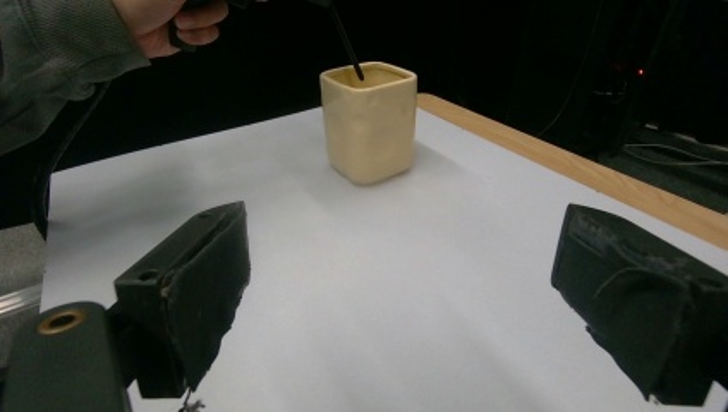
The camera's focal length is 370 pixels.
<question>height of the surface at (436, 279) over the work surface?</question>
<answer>Around 0 millimetres.</answer>
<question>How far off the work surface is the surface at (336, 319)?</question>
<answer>Around 0 millimetres.</answer>
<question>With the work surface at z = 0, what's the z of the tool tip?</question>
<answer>Around 152 millimetres.</answer>
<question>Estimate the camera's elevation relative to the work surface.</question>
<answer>Around 222 millimetres.</answer>
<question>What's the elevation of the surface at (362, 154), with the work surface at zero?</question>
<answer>Around 44 millimetres.</answer>
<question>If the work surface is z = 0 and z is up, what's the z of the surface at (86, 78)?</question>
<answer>Around 141 millimetres.</answer>
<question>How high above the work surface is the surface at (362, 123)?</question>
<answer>Around 79 millimetres.</answer>
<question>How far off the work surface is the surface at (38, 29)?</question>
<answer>Around 179 millimetres.</answer>
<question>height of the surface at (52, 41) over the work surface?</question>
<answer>Around 171 millimetres.</answer>
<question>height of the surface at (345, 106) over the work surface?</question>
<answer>Around 94 millimetres.</answer>
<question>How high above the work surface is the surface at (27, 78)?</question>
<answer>Around 149 millimetres.</answer>
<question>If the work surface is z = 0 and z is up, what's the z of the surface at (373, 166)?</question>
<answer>Around 29 millimetres.</answer>
